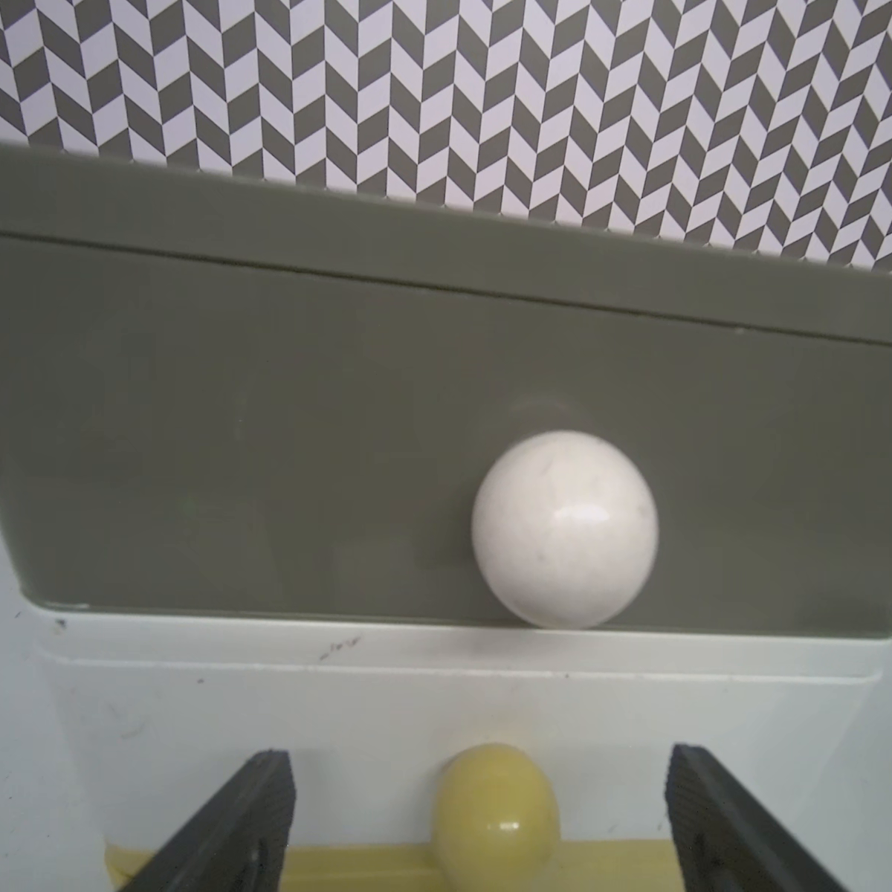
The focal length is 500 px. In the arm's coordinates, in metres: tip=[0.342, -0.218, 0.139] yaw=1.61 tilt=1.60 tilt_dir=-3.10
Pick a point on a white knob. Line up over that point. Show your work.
White knob: at (564, 509)
Going straight down, the gripper lands at: (458, 758)
Gap right in the picture ≈ 0.009 m
Gap up in the picture ≈ 0.003 m
Picture right, in the arm's axes = (cos(yaw), sin(yaw)) = (cos(1.61), sin(1.61)) = (-0.039, 0.999)
Picture up, in the arm's axes = (-sin(yaw), cos(yaw)) = (-0.999, -0.039)
Move = gap right * picture right + gap up * picture up = 0.009 * (-0.039, 0.999) + 0.003 * (-0.999, -0.039) = (-0.003, 0.009) m
Target = tip + move = (0.342, -0.218) + (-0.003, 0.009) = (0.339, -0.209) m
Distance to move = sqrt((-0.003)^2 + 0.009^2) = 0.009 m
Lined up before the move (within 0.02 m)? 0.009 < 0.02, so yes
